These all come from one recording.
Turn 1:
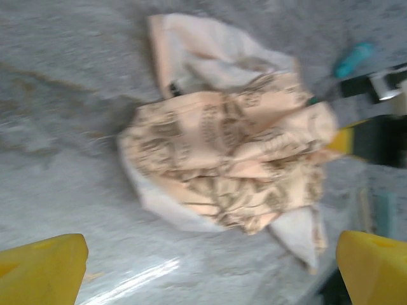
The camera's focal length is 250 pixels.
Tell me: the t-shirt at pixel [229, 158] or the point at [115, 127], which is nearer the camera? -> The point at [115, 127] is nearer.
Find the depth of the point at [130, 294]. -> Roughly 8.0in from the viewpoint.
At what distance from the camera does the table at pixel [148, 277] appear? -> Around 8.4in.
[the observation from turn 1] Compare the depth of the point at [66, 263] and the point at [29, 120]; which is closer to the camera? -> Should be the point at [66, 263].
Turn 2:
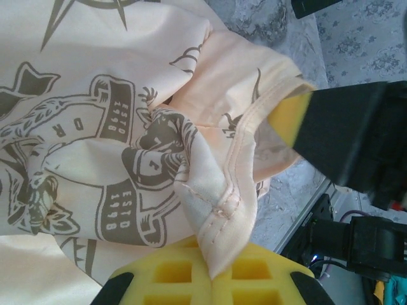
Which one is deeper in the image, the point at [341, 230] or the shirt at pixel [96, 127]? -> That's the point at [341, 230].
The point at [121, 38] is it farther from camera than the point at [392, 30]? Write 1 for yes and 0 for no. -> 0
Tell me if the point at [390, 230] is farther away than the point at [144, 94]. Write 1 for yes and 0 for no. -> 1
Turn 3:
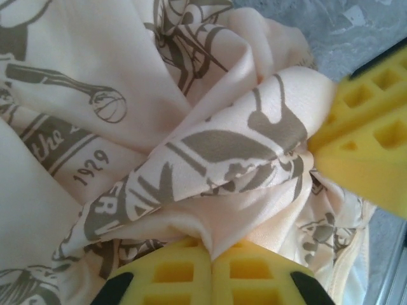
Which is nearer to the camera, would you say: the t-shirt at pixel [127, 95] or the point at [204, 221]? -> Looks like the point at [204, 221].
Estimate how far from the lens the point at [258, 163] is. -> Roughly 2.8in.
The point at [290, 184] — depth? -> 3.2in.
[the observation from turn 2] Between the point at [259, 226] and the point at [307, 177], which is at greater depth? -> The point at [307, 177] is the more distant one.
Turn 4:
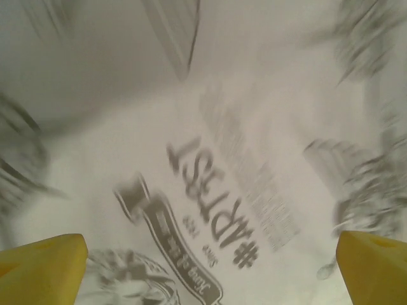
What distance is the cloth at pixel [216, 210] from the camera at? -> The cloth at pixel [216, 210] sits about 7.2in away.
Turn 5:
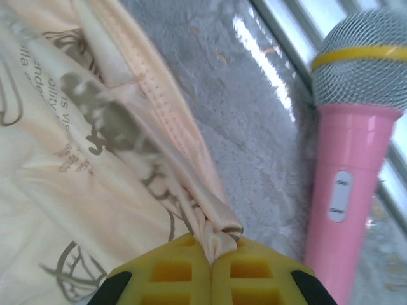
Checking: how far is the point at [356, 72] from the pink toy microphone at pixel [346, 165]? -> Looks like 1.7in.
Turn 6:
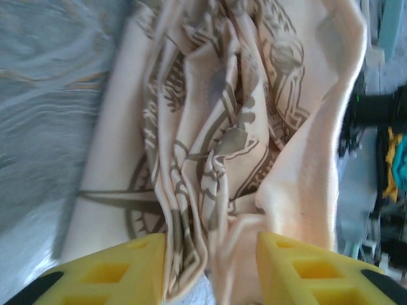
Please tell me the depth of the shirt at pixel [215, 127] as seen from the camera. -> That's 4.3in.
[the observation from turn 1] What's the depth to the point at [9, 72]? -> 6.4in, roughly.
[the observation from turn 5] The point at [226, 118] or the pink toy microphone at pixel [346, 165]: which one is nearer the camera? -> The pink toy microphone at pixel [346, 165], by the look of it.
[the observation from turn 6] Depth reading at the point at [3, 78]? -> Somewhere near 3.6in.
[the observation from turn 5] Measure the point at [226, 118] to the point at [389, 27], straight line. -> I get 3.5in.
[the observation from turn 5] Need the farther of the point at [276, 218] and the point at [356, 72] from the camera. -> I'd go with the point at [276, 218].
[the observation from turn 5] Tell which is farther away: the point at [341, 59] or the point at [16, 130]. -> I think the point at [16, 130].
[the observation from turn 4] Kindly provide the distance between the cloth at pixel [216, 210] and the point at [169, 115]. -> It's about 3.0in.
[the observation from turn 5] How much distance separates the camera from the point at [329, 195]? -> 5.0in or so.
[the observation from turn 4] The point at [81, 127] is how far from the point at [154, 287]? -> About 4.9in, straight-line.
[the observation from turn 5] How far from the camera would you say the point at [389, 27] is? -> The camera is 4.2in from the point at [389, 27].
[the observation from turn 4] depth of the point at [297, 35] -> Estimated at 7.2in.
